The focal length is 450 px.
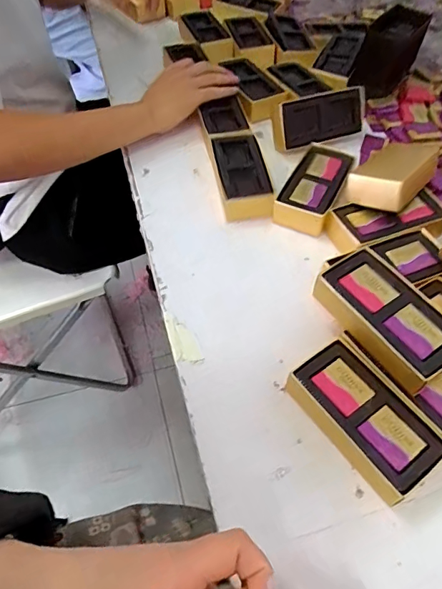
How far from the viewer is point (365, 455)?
316 millimetres

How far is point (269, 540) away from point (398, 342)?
0.552 ft

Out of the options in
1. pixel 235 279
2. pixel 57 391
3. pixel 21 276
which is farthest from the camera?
pixel 57 391

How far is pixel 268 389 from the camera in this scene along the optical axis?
37.4cm

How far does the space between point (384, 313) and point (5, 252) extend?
0.77 meters

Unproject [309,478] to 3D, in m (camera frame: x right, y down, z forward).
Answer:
(0.065, 0.136, 0.331)

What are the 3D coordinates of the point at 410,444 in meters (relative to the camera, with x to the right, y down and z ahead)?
(0.135, 0.106, 0.318)

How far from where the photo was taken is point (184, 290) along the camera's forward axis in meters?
0.44

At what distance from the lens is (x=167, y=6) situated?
81.3 cm

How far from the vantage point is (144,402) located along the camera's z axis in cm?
117.5

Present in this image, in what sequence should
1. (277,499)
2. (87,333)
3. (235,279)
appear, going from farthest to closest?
(87,333)
(235,279)
(277,499)

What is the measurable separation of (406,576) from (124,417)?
37.82 inches

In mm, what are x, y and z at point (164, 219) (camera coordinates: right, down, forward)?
(-62, -83, 498)

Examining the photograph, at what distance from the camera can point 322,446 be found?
34.5 cm

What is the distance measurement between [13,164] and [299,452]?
1.322 feet

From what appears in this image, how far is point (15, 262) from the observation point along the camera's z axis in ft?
2.91

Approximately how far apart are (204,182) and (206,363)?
232 millimetres

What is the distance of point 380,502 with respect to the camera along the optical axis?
322 millimetres

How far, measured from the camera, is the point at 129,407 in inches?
46.23

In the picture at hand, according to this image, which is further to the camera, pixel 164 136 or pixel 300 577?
pixel 164 136

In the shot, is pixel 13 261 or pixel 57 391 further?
pixel 57 391

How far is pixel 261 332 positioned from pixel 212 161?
0.24 meters

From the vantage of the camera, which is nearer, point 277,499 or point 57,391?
point 277,499
